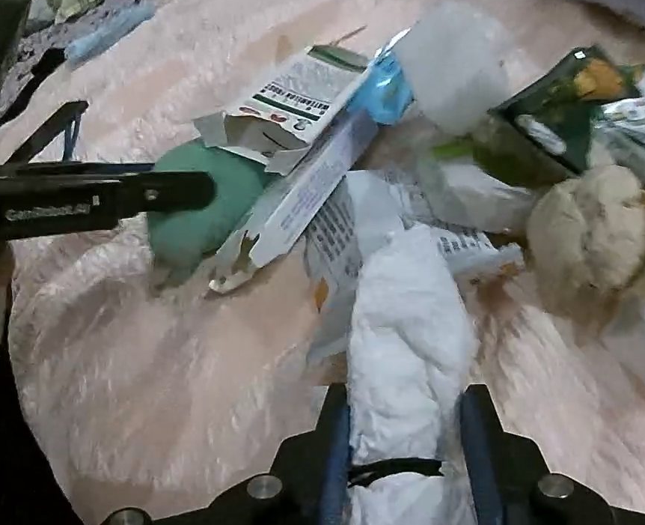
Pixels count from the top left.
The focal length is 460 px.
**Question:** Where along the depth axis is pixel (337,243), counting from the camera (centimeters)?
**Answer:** 19.7 centimetres

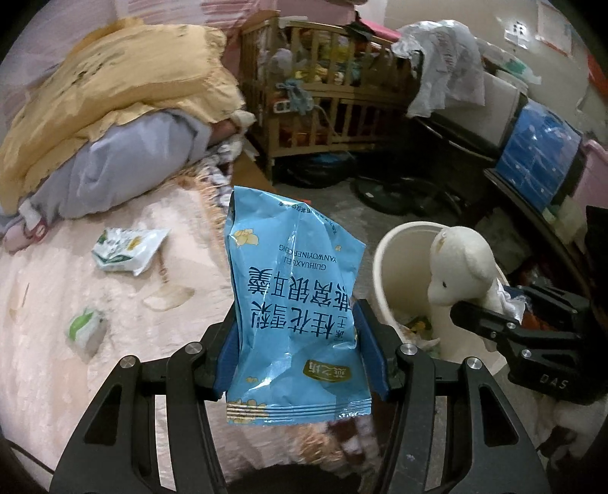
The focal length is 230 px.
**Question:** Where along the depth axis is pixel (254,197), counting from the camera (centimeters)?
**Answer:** 11.6 centimetres

